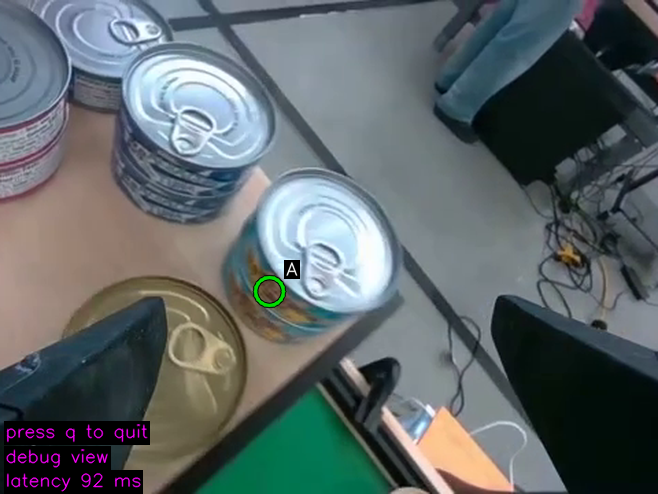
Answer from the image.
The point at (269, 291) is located 0.120 m from the end effector's fingertips.
